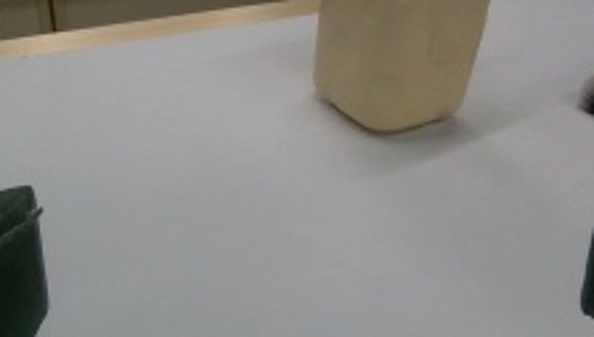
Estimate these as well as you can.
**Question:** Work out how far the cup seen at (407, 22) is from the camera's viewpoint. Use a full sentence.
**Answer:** The cup seen at (407, 22) is at a depth of 12.5 in.

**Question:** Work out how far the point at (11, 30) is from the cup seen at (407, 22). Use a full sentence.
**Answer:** Measured point to point, the point at (11, 30) and the cup seen at (407, 22) are 54.1 in apart.

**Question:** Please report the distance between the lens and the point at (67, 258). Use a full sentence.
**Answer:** The distance between the lens and the point at (67, 258) is 9.7 in.

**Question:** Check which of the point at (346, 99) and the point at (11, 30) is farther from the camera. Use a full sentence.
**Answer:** Of the point at (346, 99) and the point at (11, 30), the one with the larger depth is the point at (11, 30).

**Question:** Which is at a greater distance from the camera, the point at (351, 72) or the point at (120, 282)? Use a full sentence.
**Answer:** Given the point at (351, 72) and the point at (120, 282), the farther one from the lens is the point at (351, 72).

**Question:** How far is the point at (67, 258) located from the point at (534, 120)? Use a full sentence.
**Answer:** The distance of the point at (67, 258) from the point at (534, 120) is about 12.2 in.

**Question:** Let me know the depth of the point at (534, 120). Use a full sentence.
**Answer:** The camera is separated from the point at (534, 120) by 15.7 in.

